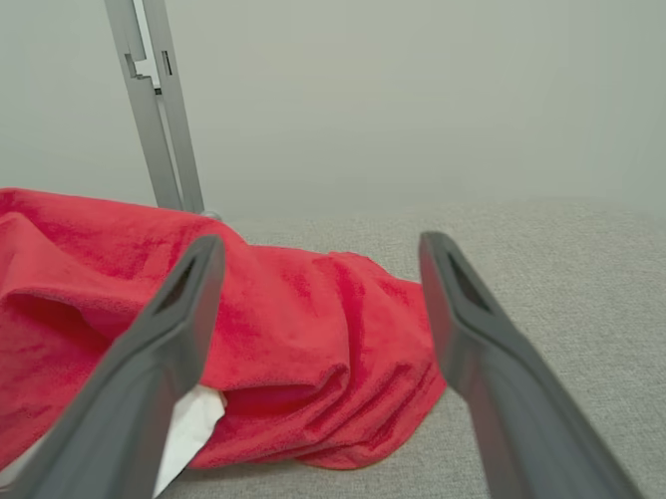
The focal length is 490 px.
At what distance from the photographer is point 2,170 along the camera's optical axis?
0.739m

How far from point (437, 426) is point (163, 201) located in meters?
0.643

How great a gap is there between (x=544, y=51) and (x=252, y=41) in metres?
0.435

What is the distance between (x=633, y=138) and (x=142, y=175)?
0.803m

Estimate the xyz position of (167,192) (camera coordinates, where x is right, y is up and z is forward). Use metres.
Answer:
(-0.272, 0.093, 0.787)

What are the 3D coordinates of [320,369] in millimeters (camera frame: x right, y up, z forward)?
(-6, -56, 235)

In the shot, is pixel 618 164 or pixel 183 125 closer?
pixel 183 125

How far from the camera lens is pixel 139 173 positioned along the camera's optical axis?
76.5cm

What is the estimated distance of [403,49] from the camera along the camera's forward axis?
2.319ft

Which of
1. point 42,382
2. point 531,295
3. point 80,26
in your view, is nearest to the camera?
point 42,382

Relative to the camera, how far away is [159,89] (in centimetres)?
70.8

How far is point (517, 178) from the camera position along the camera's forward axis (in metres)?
0.831

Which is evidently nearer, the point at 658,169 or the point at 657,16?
the point at 657,16

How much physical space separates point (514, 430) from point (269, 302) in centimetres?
19.9

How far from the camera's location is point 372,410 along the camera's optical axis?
0.816 feet

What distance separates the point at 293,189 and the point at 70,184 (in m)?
0.360

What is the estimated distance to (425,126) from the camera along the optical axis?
0.769 meters

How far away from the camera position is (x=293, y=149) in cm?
76.8

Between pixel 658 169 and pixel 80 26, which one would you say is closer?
pixel 80 26

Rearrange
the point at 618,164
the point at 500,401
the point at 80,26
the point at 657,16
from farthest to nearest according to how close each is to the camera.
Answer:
the point at 618,164, the point at 657,16, the point at 80,26, the point at 500,401

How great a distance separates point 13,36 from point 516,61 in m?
0.738

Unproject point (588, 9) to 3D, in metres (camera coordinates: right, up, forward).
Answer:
(0.372, 0.349, 0.704)

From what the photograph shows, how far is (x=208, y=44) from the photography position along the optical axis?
67.7cm
